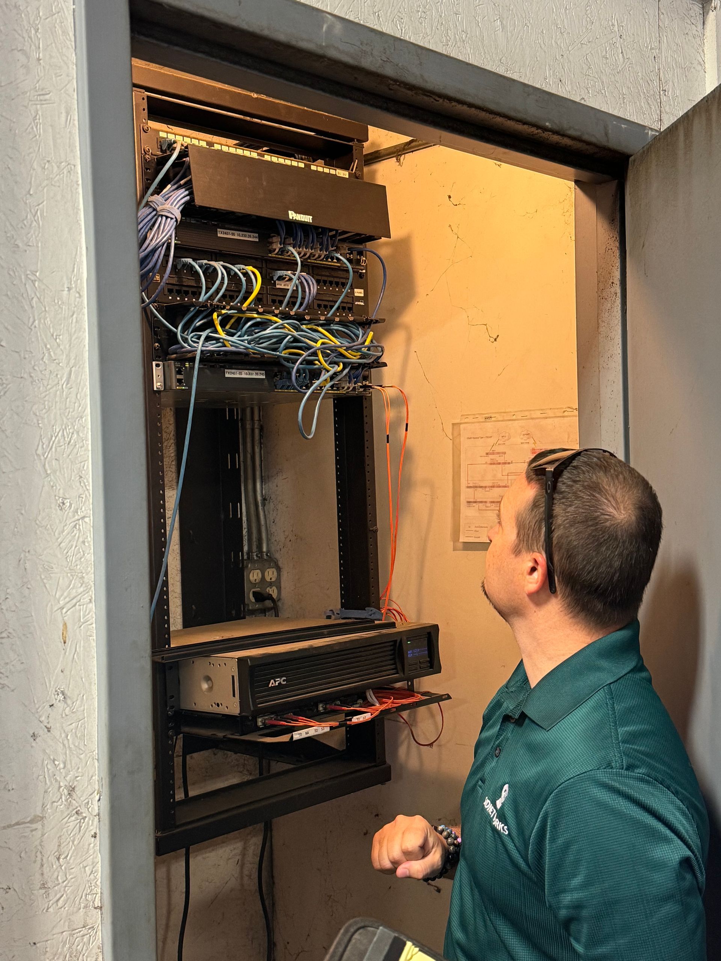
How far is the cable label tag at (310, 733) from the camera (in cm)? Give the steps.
Endpoints: (291, 736), (329, 727)
Real size: about 7.8 cm
Size in pixels = sqrt((329 - 291)^2 + (736 - 727)^2) = 39 px
Focal length: about 840 px
Distance from the camera = focal length * real size / size in pixels = 840 * 7.8 / 39 = 168.0 cm
